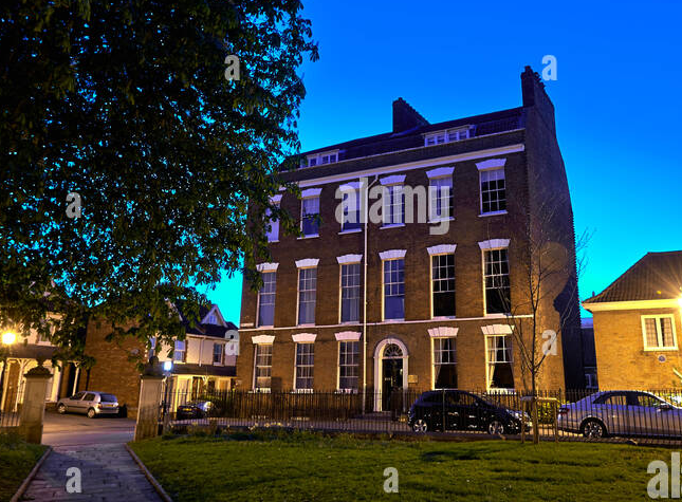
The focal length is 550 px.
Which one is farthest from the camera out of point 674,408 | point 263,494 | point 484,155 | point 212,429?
point 484,155

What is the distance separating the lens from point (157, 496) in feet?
34.2

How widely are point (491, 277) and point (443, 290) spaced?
266 cm

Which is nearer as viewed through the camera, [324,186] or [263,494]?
[263,494]

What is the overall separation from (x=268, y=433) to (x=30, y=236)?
39.4 ft

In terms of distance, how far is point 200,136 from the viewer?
1043 centimetres

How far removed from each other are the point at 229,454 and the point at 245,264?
498cm

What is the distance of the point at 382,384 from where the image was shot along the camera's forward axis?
28.9 meters

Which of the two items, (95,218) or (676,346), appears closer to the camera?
(95,218)

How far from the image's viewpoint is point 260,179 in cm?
1175

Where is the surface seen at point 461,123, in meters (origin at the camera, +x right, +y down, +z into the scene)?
(6.92, -7.19, 30.73)

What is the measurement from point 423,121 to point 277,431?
23.4 meters

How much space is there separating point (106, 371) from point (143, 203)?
3765 centimetres

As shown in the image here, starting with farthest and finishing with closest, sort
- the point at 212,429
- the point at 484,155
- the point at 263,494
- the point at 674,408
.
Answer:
the point at 484,155 > the point at 212,429 > the point at 674,408 > the point at 263,494

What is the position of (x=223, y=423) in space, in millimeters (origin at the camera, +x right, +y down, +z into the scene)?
(-4603, 6972, 22925)

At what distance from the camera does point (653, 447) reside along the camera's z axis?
522 inches

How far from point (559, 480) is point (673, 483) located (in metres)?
1.89

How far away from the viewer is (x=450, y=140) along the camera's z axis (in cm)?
3046

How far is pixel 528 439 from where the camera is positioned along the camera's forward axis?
52.0 ft

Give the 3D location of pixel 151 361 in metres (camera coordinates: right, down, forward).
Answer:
(-6.42, 3.85, 19.91)

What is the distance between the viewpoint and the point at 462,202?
94.7ft

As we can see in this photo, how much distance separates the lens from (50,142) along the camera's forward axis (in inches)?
388

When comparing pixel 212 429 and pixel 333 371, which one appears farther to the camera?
pixel 333 371
